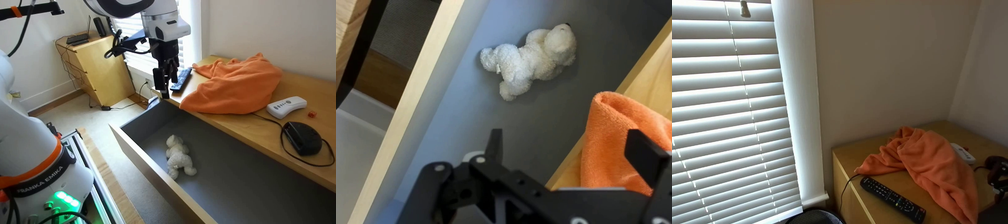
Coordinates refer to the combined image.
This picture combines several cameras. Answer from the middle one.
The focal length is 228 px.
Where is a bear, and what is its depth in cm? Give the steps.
Pixel: (533, 60)
Edges: (499, 73), (574, 36)
Apparent span = √((574 - 499)² + (73 - 36)²) = 84 px
Real span ≈ 15.8 cm
Distance from the camera = focal length · real span / apparent span = 228 · 15.8 / 84 = 42.9 cm
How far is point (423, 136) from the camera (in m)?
0.572
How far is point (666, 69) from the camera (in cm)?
26.3
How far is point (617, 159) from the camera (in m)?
0.255
